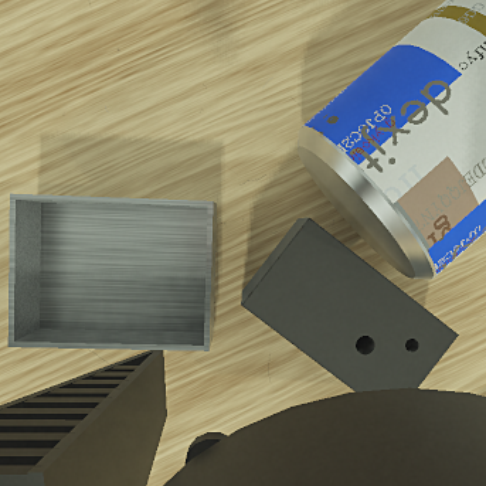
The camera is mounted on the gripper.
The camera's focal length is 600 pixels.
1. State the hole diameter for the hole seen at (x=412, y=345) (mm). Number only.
4
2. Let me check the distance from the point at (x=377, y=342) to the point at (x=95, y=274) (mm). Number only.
108
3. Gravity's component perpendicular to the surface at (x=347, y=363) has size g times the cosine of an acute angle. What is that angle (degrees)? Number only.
0
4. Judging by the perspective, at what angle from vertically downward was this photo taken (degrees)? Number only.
2
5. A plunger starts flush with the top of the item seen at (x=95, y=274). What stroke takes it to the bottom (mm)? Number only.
25
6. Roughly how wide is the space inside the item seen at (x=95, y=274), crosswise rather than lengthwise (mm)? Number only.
47
